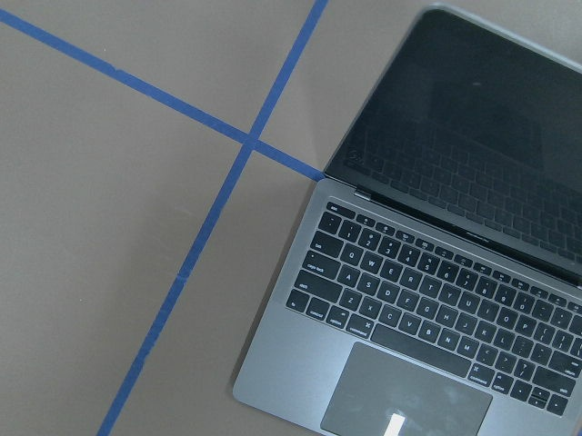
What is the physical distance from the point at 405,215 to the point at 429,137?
0.122 m

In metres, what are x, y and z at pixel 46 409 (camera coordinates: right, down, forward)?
(-0.221, 0.172, 0.381)

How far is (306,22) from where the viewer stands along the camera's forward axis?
379 mm

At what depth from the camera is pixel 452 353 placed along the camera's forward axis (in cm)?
38.4

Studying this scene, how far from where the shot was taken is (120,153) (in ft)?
1.236

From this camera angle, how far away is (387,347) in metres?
0.382

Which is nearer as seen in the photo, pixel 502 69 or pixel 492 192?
pixel 502 69

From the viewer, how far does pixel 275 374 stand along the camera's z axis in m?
0.380

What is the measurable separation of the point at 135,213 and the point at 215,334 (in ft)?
0.433

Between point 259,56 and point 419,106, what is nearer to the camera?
point 419,106

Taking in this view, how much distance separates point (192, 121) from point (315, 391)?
0.876 ft

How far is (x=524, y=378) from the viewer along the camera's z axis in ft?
1.263

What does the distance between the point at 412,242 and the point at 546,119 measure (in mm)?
180

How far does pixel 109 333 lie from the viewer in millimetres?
381

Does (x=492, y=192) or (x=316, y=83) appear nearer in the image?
(x=492, y=192)

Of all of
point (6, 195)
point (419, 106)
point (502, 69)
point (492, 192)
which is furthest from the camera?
point (6, 195)

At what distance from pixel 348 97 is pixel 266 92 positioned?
74 millimetres

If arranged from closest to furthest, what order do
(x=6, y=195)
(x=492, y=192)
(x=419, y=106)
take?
(x=419, y=106) < (x=492, y=192) < (x=6, y=195)

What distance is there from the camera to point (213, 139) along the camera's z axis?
1.244 feet

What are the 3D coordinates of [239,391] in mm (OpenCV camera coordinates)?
(-46, 155, 380)

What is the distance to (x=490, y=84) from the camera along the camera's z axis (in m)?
0.209

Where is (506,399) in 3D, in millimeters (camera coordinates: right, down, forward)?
(197, 165, 385)

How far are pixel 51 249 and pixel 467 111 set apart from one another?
35.4cm
